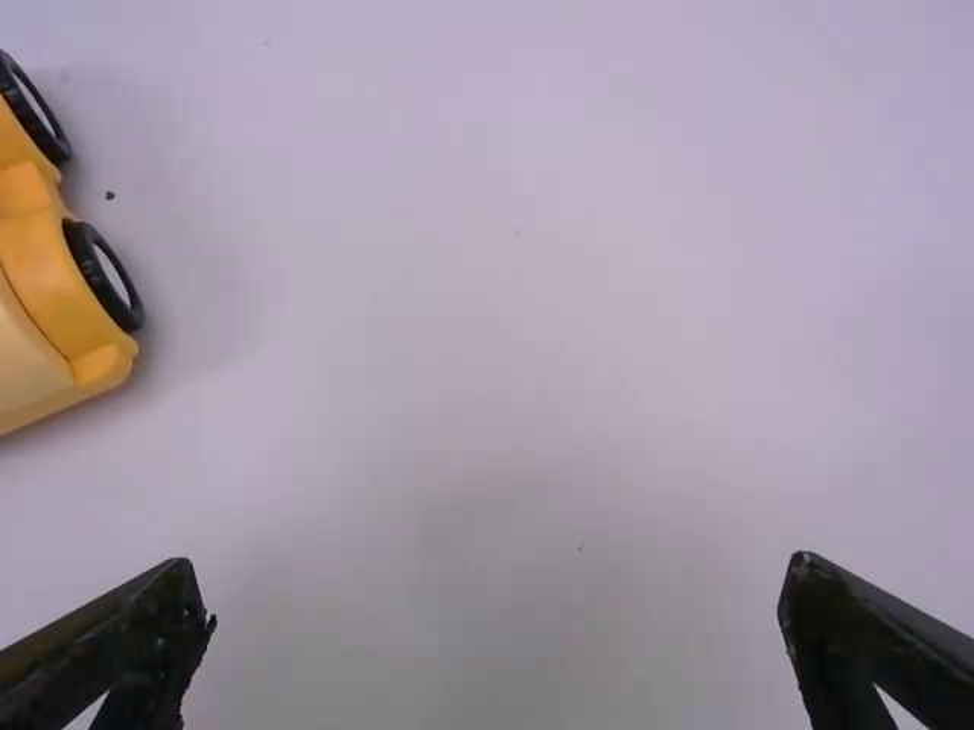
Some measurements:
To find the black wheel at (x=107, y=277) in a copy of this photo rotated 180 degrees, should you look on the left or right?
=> right
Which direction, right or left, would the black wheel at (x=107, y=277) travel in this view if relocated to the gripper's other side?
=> right
